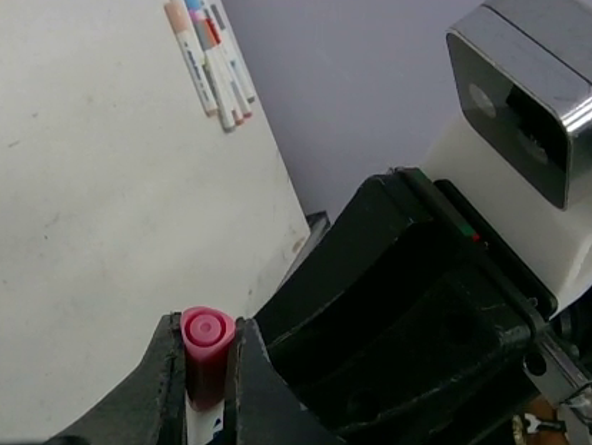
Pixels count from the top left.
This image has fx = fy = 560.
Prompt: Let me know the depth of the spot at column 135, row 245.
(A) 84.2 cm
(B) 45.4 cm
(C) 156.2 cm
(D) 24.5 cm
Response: B

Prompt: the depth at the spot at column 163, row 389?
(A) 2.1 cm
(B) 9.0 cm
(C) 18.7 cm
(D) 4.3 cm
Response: B

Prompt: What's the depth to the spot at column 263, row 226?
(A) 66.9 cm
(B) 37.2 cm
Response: A

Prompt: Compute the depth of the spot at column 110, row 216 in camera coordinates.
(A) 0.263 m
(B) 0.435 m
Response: B

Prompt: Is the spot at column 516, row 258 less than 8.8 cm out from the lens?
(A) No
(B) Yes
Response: A

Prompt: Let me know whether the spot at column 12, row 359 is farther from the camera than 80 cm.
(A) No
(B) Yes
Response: A

